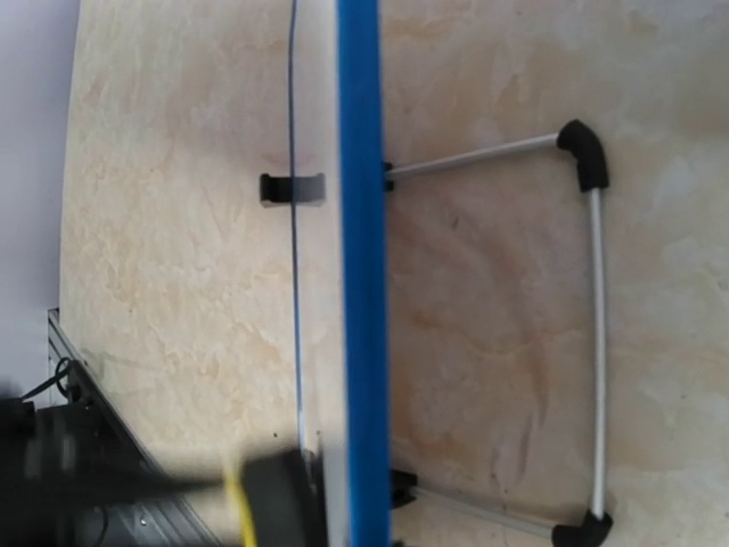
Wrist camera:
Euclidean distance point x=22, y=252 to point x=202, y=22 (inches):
18.2
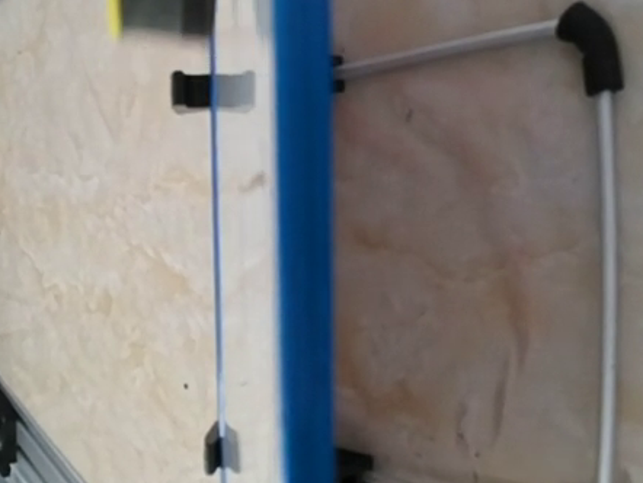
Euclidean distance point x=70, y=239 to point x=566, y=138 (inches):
12.1
